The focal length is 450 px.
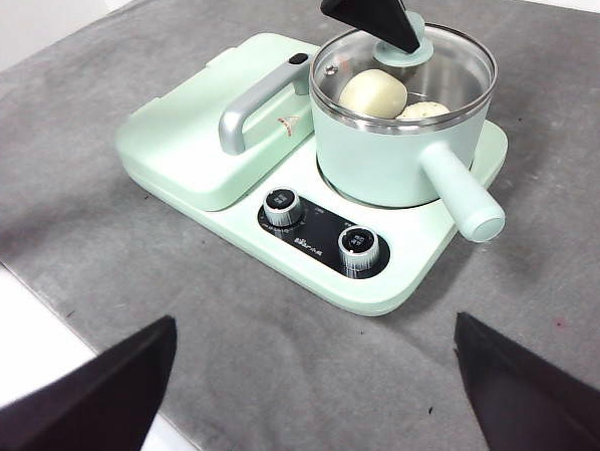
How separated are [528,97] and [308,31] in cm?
36.8

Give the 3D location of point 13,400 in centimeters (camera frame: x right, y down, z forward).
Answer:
(-24.8, 15.2, 40.2)

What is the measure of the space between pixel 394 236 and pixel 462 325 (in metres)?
0.275

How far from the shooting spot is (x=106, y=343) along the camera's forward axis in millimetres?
426

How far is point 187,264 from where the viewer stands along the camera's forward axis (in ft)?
1.545

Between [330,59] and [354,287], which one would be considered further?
[330,59]

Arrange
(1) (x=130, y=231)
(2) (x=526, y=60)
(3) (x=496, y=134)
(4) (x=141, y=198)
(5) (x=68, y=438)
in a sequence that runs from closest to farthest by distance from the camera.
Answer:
(5) (x=68, y=438) < (3) (x=496, y=134) < (1) (x=130, y=231) < (4) (x=141, y=198) < (2) (x=526, y=60)

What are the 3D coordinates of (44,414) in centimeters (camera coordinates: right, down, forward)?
(-4.3, 3.1, 7.7)

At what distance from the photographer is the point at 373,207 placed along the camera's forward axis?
16.19 inches

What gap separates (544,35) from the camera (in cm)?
64.2

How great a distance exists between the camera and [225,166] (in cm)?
42.8

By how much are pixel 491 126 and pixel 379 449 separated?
1.062 feet

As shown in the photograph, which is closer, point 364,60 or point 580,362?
point 580,362

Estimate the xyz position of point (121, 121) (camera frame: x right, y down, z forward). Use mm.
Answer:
(-253, -149, 655)

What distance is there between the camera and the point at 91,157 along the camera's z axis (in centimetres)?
61.0

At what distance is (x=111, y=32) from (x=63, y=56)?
0.317 ft

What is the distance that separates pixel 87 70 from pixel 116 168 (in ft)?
0.915

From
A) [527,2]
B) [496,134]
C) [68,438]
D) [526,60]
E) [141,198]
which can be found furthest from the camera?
[527,2]

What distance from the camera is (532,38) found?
641 mm

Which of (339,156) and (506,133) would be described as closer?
(339,156)

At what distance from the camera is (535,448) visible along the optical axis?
0.276 ft

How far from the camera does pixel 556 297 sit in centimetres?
38.8

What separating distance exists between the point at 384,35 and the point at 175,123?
0.237 metres
